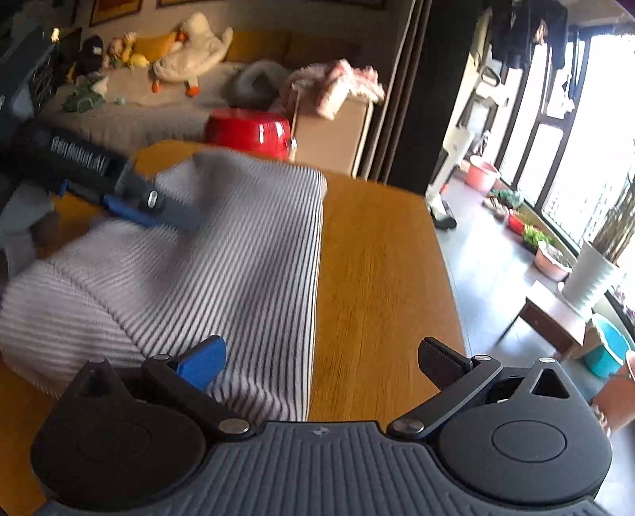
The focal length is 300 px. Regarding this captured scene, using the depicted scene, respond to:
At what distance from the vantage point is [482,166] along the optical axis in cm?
311.6

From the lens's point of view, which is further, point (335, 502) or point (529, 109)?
point (529, 109)

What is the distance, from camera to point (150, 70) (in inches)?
54.09

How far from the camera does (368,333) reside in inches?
8.62

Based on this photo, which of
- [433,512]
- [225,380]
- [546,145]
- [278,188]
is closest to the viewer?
[433,512]

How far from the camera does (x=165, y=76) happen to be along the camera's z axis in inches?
52.37

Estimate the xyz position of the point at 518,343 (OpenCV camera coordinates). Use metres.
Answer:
(0.882, 0.331, 1.080)

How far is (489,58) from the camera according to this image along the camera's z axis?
228.5 cm

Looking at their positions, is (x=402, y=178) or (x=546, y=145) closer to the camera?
(x=402, y=178)

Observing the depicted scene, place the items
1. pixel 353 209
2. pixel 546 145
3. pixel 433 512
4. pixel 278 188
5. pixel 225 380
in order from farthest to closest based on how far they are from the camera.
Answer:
pixel 546 145 > pixel 353 209 > pixel 278 188 > pixel 225 380 > pixel 433 512

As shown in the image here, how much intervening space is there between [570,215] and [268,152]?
262.0cm

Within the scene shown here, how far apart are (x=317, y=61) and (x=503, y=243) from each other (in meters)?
1.807

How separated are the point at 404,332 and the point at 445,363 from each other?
0.122 meters

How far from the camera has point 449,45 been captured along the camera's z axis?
0.967 meters

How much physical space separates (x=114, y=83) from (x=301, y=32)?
1.388 meters

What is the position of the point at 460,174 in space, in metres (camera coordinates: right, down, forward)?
(1.743, -1.194, 3.251)

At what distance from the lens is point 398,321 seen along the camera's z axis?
9.28 inches

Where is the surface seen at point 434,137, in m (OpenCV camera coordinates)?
(0.565, -0.659, 1.285)

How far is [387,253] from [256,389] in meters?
0.237

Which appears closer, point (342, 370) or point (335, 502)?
point (335, 502)

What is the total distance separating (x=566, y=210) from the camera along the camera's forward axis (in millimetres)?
1942

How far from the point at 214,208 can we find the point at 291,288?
4.32 inches

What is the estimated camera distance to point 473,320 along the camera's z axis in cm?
115.5
